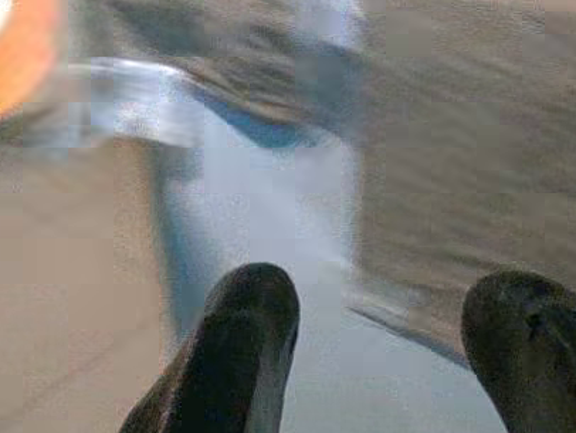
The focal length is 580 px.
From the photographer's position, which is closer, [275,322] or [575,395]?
[575,395]

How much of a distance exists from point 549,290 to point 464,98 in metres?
0.18

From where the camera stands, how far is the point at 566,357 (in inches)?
2.61

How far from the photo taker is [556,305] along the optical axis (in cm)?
7.6

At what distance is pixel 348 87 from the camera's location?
0.970 ft

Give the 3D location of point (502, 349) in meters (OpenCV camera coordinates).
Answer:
(0.033, 0.021, 0.084)

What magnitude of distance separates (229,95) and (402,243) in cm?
13.2

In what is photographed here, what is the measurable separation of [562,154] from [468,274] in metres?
0.09

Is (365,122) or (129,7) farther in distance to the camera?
(129,7)

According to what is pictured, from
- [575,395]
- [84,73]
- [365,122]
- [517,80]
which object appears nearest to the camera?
[575,395]

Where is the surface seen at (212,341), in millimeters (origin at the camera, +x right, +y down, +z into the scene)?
(-9, 16, 73)

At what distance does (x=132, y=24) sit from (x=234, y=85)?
0.278 feet

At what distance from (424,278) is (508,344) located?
24.4 centimetres

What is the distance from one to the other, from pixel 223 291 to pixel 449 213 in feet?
0.72

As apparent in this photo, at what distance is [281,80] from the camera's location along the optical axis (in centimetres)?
31.6

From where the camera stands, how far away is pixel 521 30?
224 millimetres

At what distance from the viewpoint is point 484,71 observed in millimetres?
240

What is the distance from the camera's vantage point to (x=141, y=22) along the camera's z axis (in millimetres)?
364

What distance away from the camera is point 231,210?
0.43m

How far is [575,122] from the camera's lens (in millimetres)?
221

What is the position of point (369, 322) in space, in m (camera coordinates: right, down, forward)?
(0.055, 0.071, 0.376)

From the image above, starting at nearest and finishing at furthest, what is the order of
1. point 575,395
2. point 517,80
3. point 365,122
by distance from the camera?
point 575,395 → point 517,80 → point 365,122

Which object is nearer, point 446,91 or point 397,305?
point 446,91
